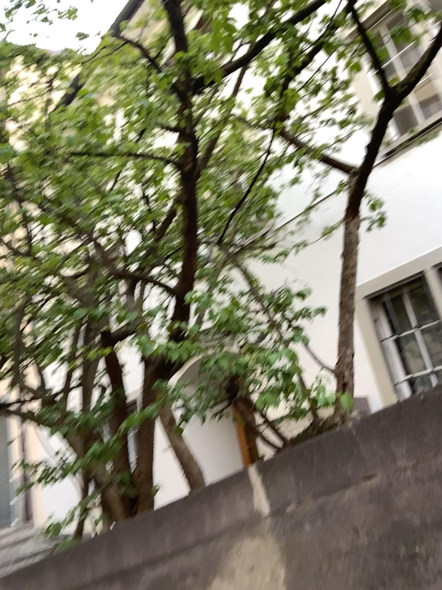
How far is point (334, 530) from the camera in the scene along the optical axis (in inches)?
50.7

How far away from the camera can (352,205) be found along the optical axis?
2.06 m

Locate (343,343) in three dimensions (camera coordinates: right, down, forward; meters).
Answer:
(0.47, 0.19, 1.91)

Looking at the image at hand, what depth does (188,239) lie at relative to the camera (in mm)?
2068

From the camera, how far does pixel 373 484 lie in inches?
49.5

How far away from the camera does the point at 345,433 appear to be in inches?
52.0

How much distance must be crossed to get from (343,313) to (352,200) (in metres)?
0.47

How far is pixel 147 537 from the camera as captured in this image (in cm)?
166

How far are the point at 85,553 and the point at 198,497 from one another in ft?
2.00

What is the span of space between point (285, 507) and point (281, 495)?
0.03m

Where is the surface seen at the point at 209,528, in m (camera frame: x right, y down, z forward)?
(-0.04, 0.72, 1.52)

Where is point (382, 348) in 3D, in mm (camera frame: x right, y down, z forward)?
(1559, 531, 4793)

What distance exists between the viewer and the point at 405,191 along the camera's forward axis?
4.59 m

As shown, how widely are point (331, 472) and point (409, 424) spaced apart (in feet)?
0.83

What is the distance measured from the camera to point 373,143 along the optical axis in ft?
5.96

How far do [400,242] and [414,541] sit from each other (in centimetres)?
376

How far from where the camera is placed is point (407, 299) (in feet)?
15.0
